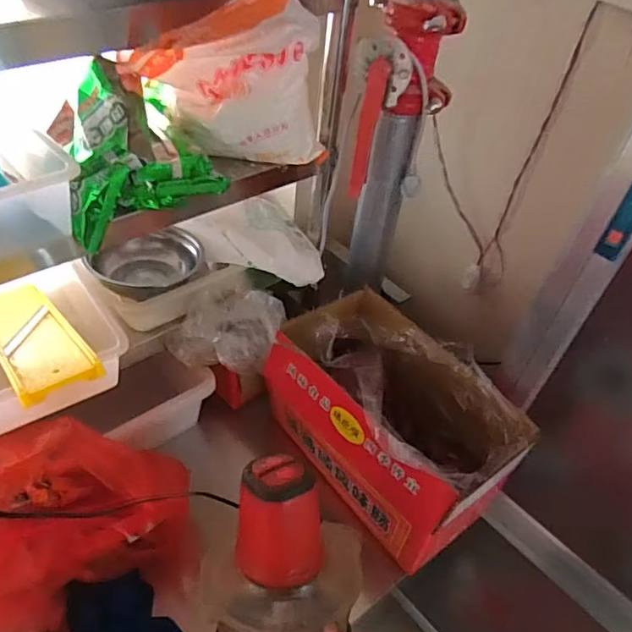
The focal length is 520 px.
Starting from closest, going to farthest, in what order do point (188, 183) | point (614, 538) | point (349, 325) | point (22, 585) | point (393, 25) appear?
point (22, 585) → point (188, 183) → point (393, 25) → point (349, 325) → point (614, 538)

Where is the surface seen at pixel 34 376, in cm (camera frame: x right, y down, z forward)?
(-34.2, 7.5, 60.5)

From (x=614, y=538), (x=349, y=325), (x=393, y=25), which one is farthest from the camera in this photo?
(x=614, y=538)

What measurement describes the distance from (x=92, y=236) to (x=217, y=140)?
0.751 feet

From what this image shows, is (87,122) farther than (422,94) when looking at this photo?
No

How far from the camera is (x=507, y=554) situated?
1060 millimetres

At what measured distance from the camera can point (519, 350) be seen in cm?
77.0

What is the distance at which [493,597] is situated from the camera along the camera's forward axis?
3.634ft

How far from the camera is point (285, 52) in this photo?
2.279 ft

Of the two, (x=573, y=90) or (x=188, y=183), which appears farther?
(x=573, y=90)

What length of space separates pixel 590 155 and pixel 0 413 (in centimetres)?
89.5

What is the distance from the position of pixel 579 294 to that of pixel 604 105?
285 mm

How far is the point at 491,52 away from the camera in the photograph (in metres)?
0.89

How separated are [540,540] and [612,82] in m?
0.70

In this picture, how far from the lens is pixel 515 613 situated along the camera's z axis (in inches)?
42.14

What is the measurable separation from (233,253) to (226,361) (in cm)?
18.2

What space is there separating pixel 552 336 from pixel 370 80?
1.376 feet

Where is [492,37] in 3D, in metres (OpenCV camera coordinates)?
(0.264, -0.416, 0.877)

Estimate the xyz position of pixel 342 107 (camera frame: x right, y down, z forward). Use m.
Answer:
(0.034, -0.305, 0.834)

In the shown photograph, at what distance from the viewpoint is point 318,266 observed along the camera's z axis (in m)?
0.92

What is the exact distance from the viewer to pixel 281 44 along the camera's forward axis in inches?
26.62

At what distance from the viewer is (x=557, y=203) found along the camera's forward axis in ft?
2.87

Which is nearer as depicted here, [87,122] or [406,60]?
[87,122]
